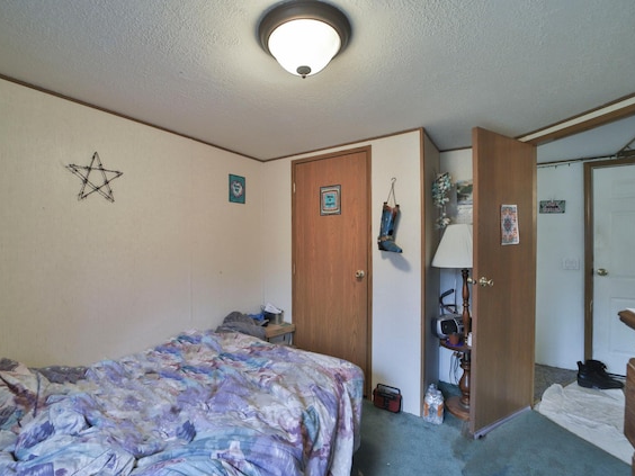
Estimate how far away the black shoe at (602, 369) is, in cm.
269.1
